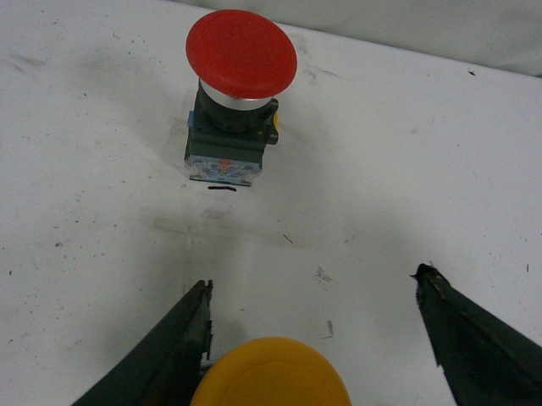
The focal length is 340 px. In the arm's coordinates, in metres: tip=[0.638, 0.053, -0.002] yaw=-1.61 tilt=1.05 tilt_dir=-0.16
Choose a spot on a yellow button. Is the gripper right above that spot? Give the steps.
Yellow button: pixel (271, 372)
Going straight down, the gripper lands at: (259, 319)
Error right in the picture: about -0.011 m (measured in the arm's xy plane; from this camera angle, the point appears right of the landing spot)
Error up in the picture: about -0.025 m
Picture right, in the arm's axes = (cos(yaw), sin(yaw)) = (cos(-1.61), sin(-1.61)) = (-0.039, -0.999)
Picture up, in the arm's axes = (-sin(yaw), cos(yaw)) = (0.999, -0.039)
Move = error right * picture right + error up * picture up = -0.011 * (-0.039, -0.999) + (-0.025) * (0.999, -0.039) = (-0.025, 0.012) m
Target = tip + move = (0.638, 0.053) + (-0.025, 0.012) = (0.613, 0.065) m
Distance to move = sqrt((-0.025)^2 + 0.012^2) = 0.028 m
Lined up (within 0.02 m)? 0.028 >= 0.02, so no
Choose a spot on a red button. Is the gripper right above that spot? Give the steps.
Red button: pixel (240, 53)
Going straight down, the gripper lands at: (259, 319)
Error right in the picture: about -0.024 m
Error up in the picture: about 0.071 m
Picture right, in the arm's axes = (cos(yaw), sin(yaw)) = (cos(-1.61), sin(-1.61)) = (-0.039, -0.999)
Picture up, in the arm's axes = (-sin(yaw), cos(yaw)) = (0.999, -0.039)
Move = error right * picture right + error up * picture up = -0.024 * (-0.039, -0.999) + 0.071 * (0.999, -0.039) = (0.072, 0.021) m
Target = tip + move = (0.638, 0.053) + (0.072, 0.021) = (0.710, 0.074) m
Distance to move = sqrt(0.072^2 + 0.021^2) = 0.075 m
Lined up (within 0.02 m)? 0.075 >= 0.02, so no
